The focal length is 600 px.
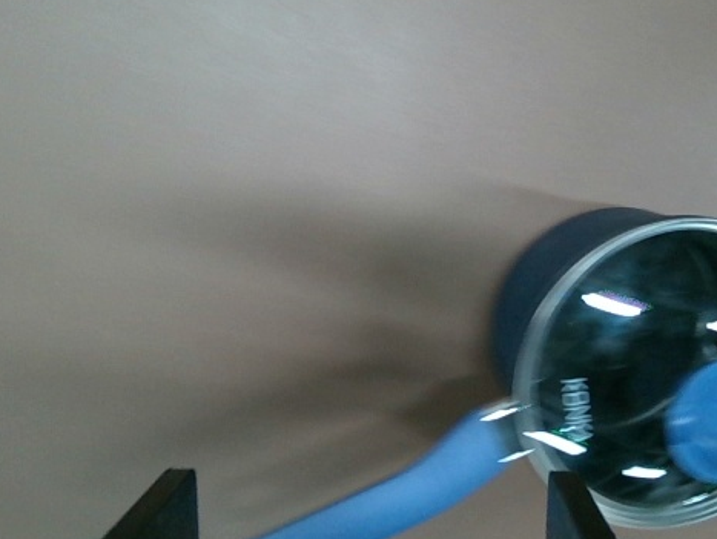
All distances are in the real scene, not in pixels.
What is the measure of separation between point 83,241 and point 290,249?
4.74 inches

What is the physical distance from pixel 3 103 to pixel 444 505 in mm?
324

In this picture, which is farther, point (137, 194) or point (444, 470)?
point (137, 194)

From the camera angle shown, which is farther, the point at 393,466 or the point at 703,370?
the point at 393,466

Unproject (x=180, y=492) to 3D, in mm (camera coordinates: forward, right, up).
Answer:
(144, -41, -52)

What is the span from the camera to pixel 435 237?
365 mm

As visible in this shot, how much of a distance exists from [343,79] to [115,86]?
0.127 m

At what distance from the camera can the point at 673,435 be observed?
0.259 meters

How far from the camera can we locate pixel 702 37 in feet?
1.111

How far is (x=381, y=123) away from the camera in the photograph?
34.9 centimetres

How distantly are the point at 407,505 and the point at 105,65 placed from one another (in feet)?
0.942

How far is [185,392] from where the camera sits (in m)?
0.386

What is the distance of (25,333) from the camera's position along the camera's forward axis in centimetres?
37.6

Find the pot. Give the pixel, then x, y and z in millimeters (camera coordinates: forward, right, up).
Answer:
(637, 343), at (298, 145, -38)

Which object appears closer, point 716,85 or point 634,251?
point 634,251

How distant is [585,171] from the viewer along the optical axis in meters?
0.357

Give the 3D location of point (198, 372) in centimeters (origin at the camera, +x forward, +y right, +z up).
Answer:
(38.3, -9.9, -6.4)

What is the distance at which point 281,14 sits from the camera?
1.098 ft
